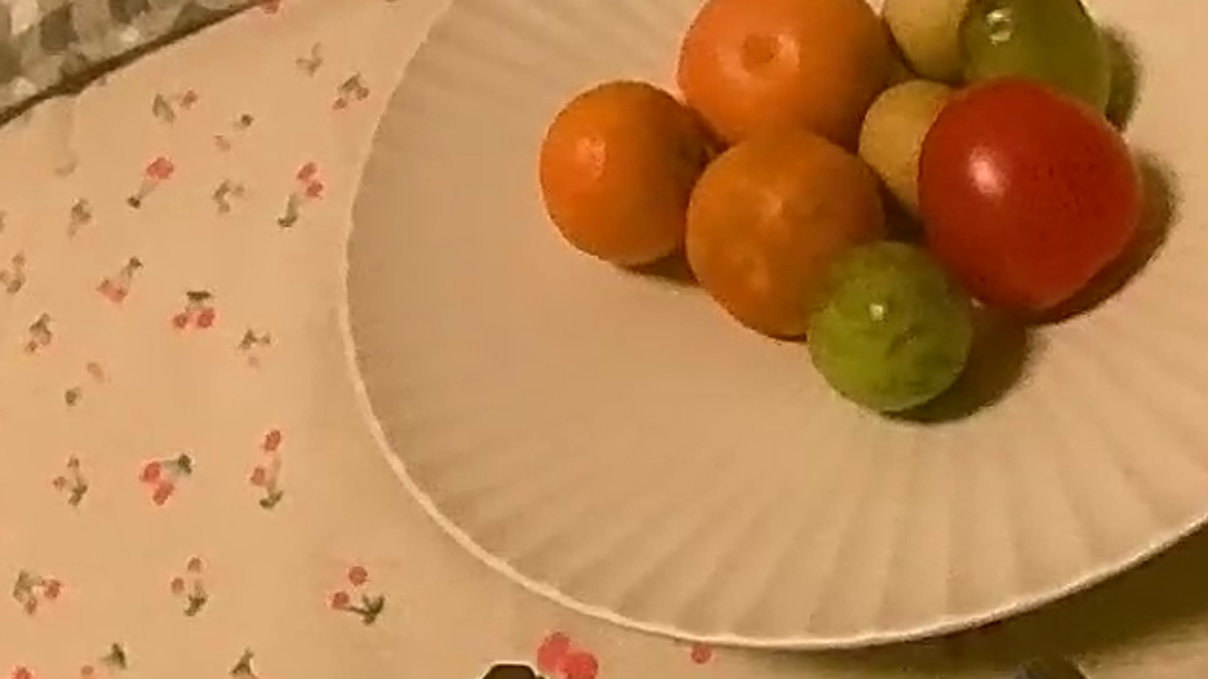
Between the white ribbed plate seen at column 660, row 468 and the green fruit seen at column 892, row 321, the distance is 5 centimeters.
